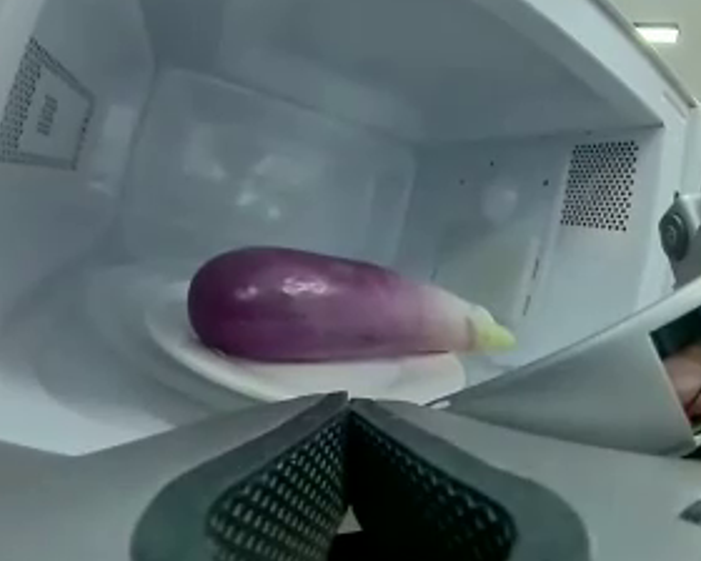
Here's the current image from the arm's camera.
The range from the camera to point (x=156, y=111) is 27.9 cm.
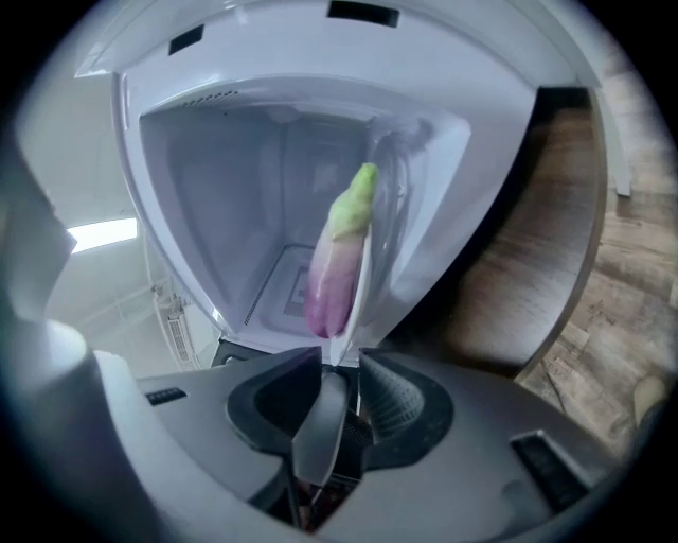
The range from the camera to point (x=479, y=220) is 6.7 cm.
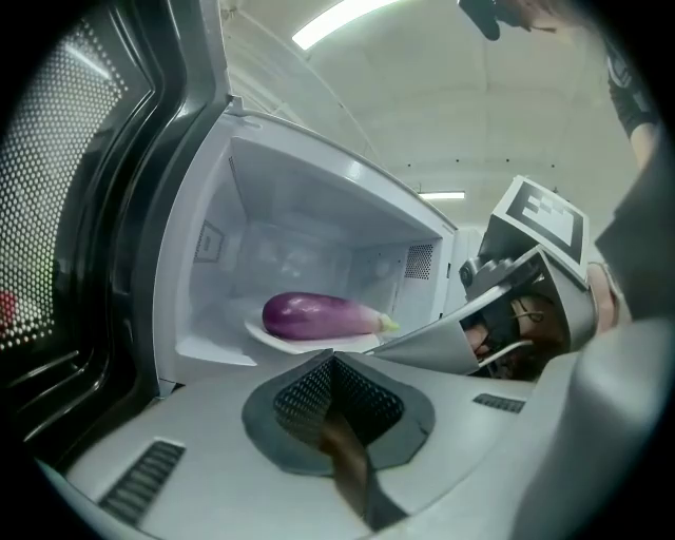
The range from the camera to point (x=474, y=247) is 20.2 cm.
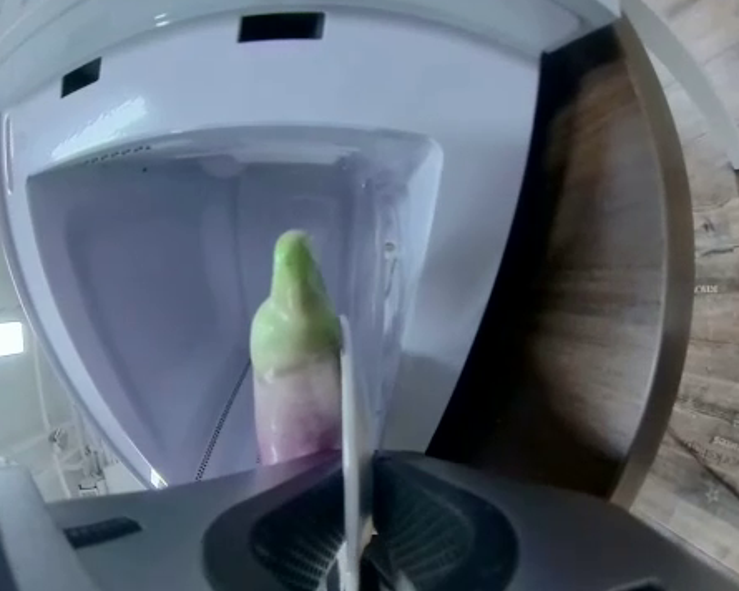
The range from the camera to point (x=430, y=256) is 8.4 cm.
